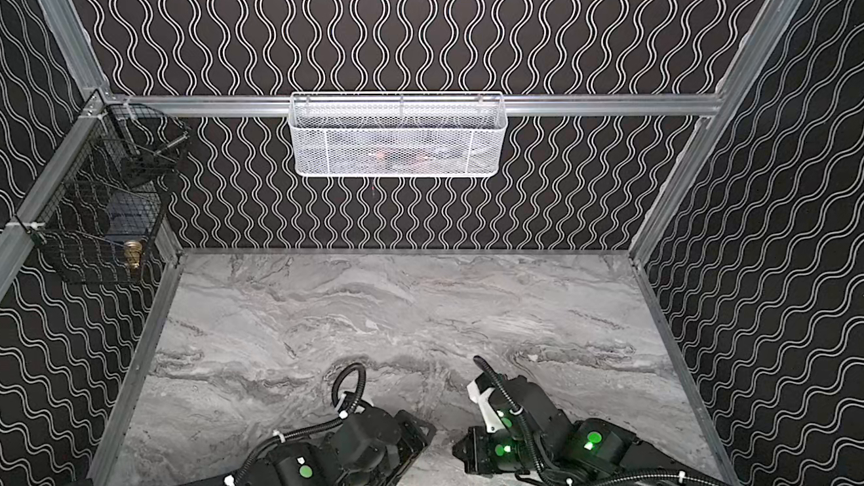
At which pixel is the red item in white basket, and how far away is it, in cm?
(381, 155), 97.3 cm
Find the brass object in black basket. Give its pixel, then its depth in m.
(130, 252), 0.828 m
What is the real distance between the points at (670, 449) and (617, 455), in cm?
47.6
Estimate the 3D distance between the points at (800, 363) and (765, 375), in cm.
9.1
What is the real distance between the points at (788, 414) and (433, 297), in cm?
66.6
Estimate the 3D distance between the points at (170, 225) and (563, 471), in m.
1.035
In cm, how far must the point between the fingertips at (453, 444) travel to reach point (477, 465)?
11.1
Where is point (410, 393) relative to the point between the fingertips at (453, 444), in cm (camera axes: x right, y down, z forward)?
-5.7, -4.7, 18.8
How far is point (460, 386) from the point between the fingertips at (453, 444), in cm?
21.3
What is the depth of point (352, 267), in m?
1.195
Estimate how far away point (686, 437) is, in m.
0.925
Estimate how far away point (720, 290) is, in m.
0.962
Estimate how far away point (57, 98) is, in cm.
83.2
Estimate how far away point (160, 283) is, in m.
1.226
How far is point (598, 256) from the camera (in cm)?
122.2
